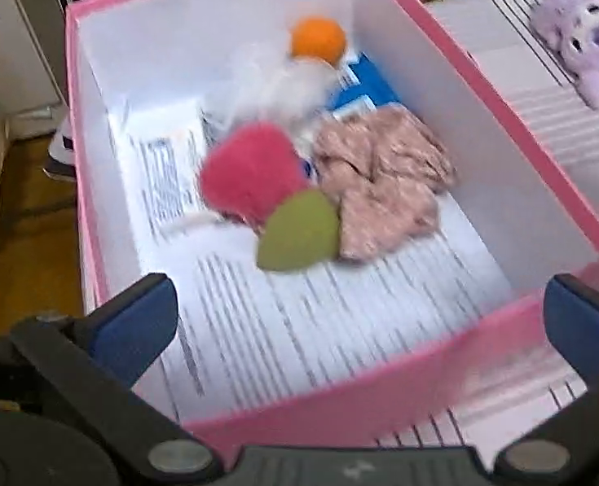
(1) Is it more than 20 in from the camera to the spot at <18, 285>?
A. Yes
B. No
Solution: A
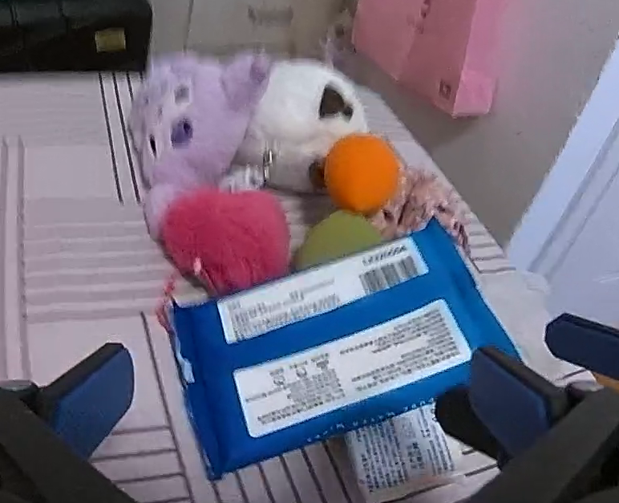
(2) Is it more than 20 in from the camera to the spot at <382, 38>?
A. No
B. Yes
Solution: B
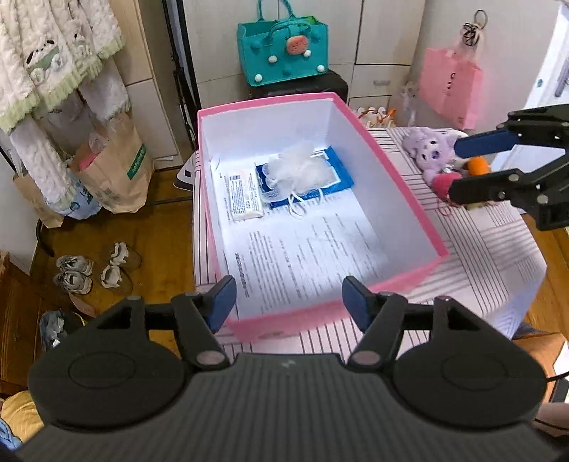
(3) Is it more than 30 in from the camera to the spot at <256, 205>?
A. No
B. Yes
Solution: A
